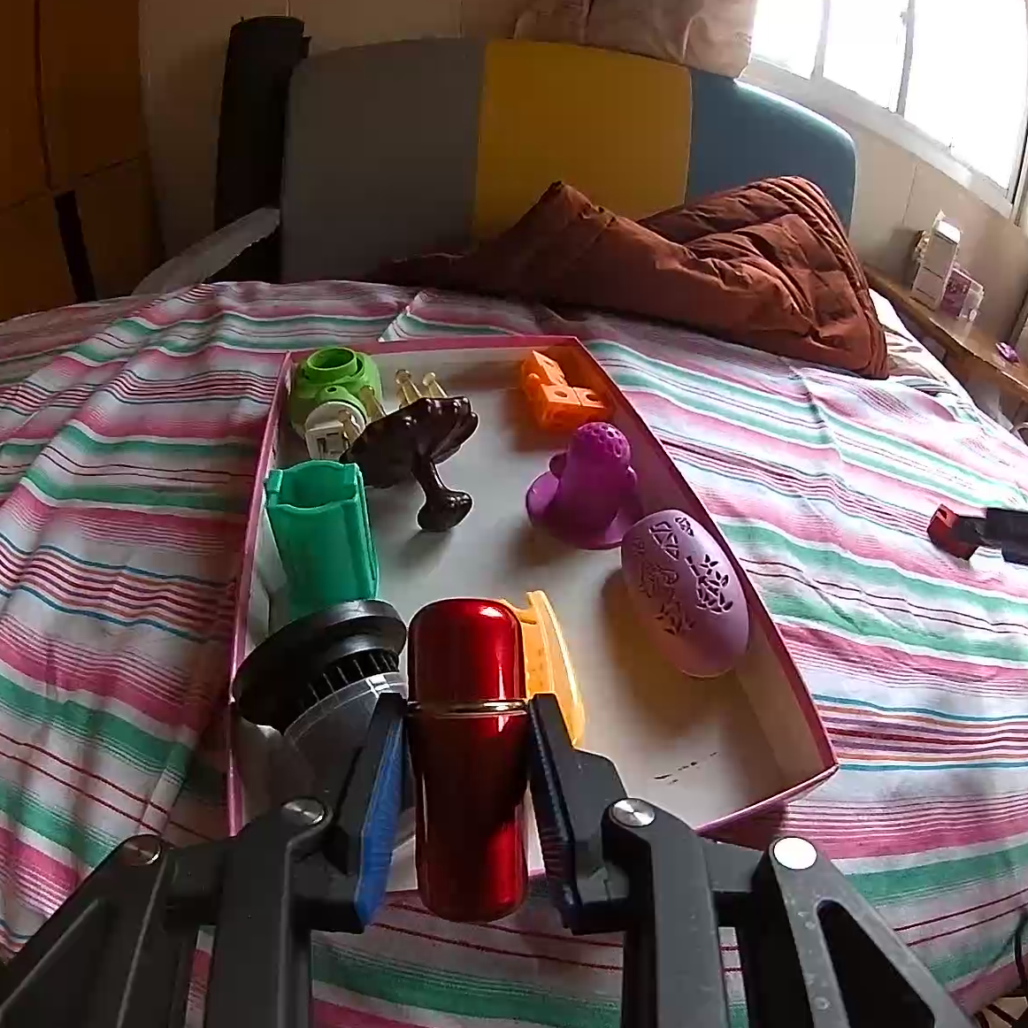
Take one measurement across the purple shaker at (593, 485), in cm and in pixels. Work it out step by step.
Physical size ~ 5.4 cm
Endpoints: (559, 537), (625, 437)
Size in the image = sqrt((625 - 559)**2 + (537 - 437)**2) = 120 px
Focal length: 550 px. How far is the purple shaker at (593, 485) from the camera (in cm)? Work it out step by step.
Depth = focal length * physical size / size in the image = 550 * 5.4 / 120 = 24.8 cm
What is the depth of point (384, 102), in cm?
71.1
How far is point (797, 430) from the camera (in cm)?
34.5
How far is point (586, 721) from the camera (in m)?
0.18
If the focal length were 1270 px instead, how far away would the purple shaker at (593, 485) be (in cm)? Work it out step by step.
Depth = focal length * physical size / size in the image = 1270 * 5.4 / 120 = 57.1 cm
